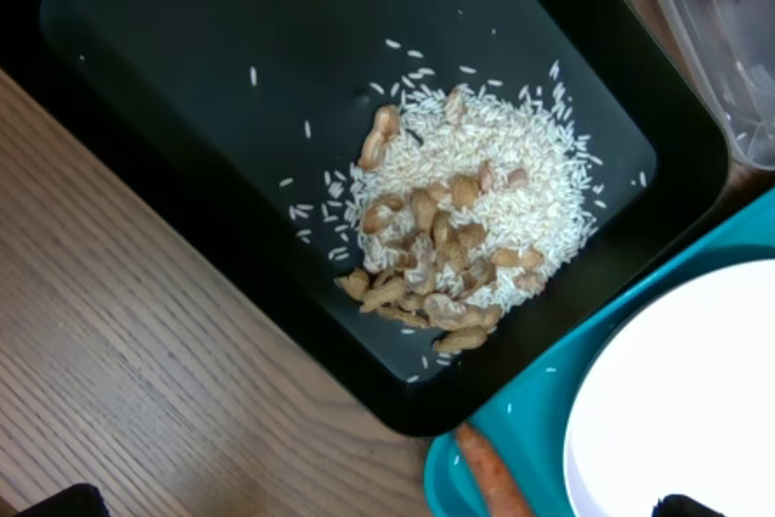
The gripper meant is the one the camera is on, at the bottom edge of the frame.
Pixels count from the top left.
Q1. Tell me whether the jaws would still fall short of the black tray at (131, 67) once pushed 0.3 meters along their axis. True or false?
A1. false

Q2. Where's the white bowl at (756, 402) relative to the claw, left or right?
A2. right

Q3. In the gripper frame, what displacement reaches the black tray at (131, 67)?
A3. 10.9 centimeters left, 6.1 centimeters up and 19.9 centimeters forward

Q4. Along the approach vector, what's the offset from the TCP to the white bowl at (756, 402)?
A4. about 17.7 centimeters

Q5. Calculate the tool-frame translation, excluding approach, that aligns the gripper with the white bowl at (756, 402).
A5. 19.9 centimeters right and 10.0 centimeters down

